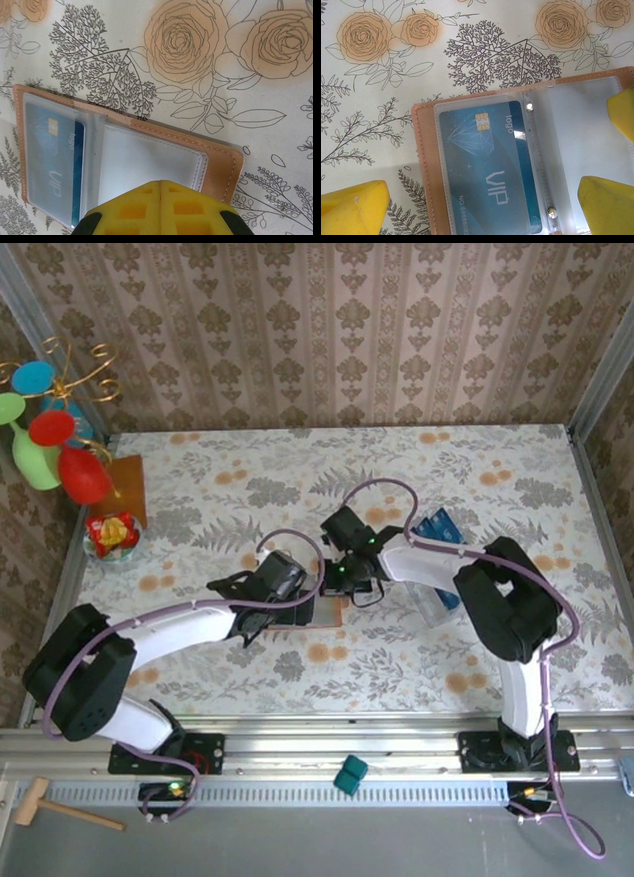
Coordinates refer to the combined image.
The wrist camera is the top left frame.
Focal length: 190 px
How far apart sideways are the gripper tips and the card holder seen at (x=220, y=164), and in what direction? Right 2.9 cm.
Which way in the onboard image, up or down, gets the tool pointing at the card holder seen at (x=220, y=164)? Up.
